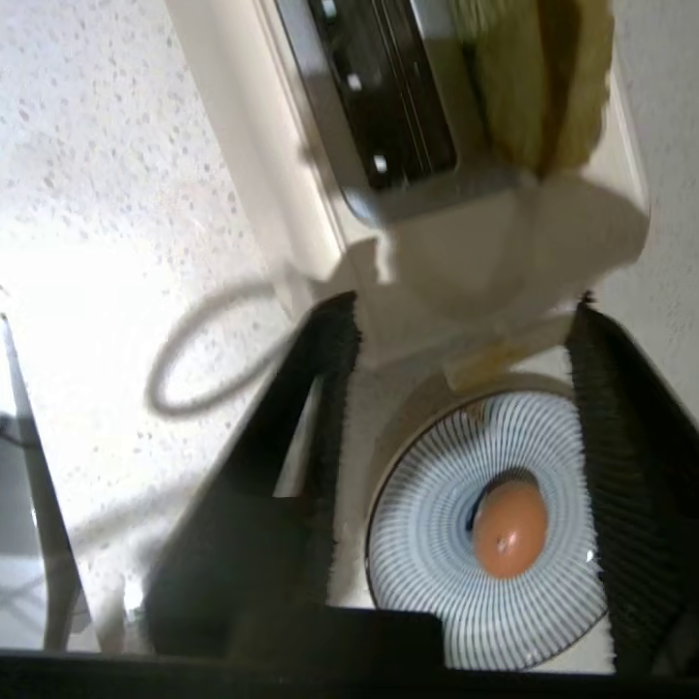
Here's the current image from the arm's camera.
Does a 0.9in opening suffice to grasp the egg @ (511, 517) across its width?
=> no
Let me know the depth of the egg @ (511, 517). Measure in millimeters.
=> It's roughly 375mm from the lens.
